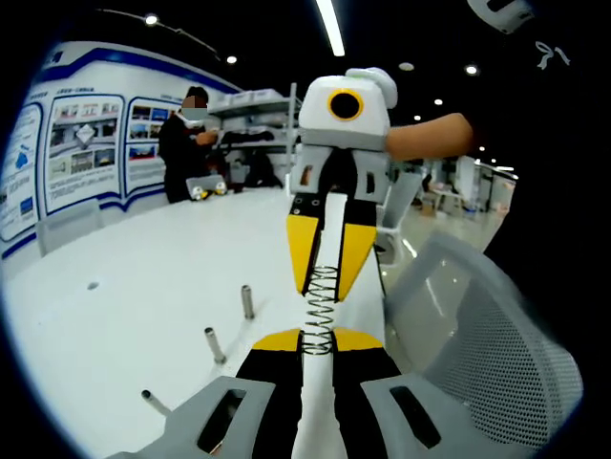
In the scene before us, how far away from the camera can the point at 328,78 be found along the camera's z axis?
12.3 centimetres

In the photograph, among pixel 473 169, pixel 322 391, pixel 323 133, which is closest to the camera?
pixel 323 133

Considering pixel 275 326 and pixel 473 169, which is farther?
pixel 473 169

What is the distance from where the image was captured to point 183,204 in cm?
107.4

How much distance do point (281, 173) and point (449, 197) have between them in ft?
14.423

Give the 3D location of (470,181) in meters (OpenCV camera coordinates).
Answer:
(4.559, -1.518, 4.313)

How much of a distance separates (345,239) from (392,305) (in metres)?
0.269

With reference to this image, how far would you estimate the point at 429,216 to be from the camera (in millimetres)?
4048

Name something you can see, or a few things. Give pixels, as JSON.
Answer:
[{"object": "small silver coil spring", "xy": [319, 305]}]

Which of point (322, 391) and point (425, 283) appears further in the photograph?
point (425, 283)

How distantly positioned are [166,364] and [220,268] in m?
0.270

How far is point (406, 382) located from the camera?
4.9cm

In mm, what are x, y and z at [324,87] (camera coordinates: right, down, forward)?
(10, -111, 124)

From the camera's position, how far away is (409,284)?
312mm

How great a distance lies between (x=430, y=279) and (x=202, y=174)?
1.620 metres

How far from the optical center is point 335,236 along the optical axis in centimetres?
67.3

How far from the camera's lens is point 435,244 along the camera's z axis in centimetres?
28.7

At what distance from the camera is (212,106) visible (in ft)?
7.824
